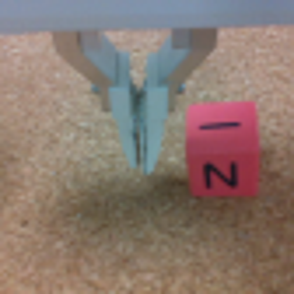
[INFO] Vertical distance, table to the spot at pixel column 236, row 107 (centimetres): 3.4
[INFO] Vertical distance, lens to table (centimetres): 16.7
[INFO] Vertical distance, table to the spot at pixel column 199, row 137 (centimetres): 3.3
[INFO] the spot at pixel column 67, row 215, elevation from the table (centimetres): 0.0
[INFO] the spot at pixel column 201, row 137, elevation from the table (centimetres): 3.3
